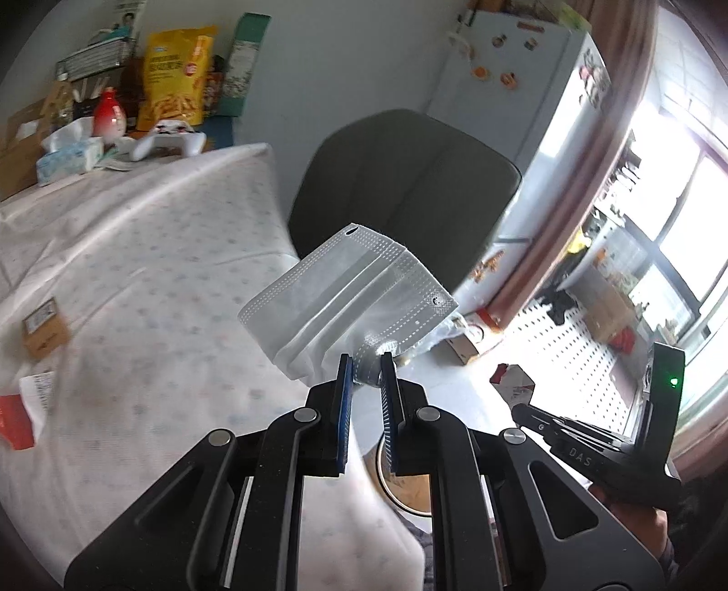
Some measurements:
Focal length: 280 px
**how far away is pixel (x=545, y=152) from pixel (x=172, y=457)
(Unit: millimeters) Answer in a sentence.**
From pixel (x=172, y=457) to pixel (x=545, y=152) it is 1037 millimeters.

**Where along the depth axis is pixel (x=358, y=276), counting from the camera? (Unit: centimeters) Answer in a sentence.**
Along the camera's viewing axis, pixel (x=358, y=276) is 14.4 centimeters out.

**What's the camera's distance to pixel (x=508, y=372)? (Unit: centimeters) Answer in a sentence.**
In this image, the depth of pixel (x=508, y=372) is roughly 21.1 centimeters.

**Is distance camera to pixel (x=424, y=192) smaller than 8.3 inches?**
no

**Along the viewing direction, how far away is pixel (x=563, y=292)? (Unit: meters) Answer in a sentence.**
The distance from the camera to pixel (x=563, y=292) is 2.109 meters.

